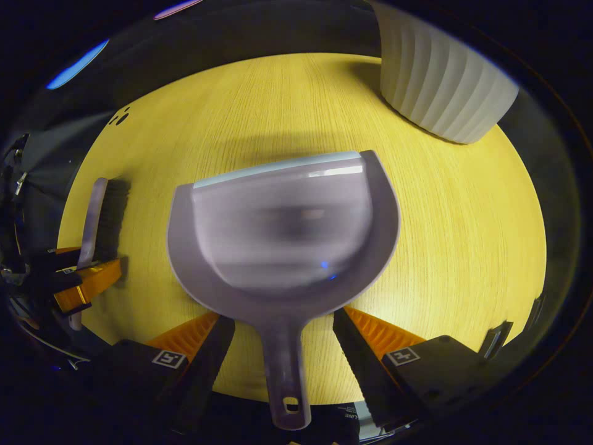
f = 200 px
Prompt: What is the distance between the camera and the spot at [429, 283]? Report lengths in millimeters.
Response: About 150 mm.

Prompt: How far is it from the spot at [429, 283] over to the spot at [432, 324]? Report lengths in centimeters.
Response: approx 5.0 cm

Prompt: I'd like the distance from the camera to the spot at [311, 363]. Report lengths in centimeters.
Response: Depth: 13.3 cm.

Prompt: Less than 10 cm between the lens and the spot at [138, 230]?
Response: nope

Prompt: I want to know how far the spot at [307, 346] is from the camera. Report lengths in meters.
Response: 0.139 m or so.

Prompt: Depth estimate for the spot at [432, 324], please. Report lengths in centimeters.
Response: The spot at [432, 324] sits about 13.7 cm away.

